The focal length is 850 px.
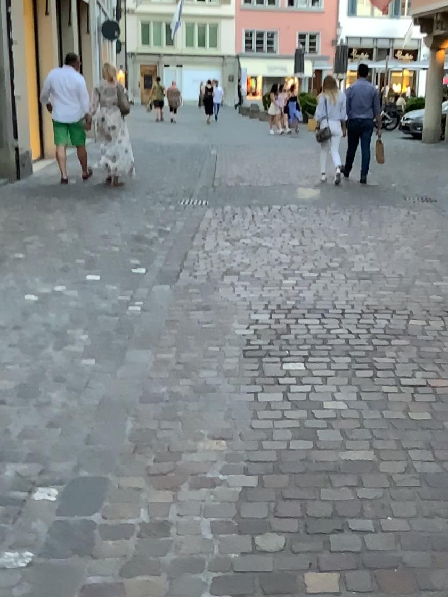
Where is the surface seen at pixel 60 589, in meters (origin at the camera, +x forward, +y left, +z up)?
(2.28, 0.43, -0.78)

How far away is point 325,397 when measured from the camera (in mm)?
3650

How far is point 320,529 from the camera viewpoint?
2542 millimetres

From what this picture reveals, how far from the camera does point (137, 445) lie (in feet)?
10.6

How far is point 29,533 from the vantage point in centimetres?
258

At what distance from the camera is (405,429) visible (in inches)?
130

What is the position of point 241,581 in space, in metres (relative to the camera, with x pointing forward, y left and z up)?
(2.28, -0.05, -0.76)

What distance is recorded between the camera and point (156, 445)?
3.22m

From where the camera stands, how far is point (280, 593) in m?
2.22

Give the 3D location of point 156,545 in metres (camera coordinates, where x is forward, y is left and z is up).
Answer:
(2.49, 0.19, -0.72)

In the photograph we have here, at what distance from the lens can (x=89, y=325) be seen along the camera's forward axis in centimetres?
463

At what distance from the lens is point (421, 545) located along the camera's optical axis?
95.5 inches
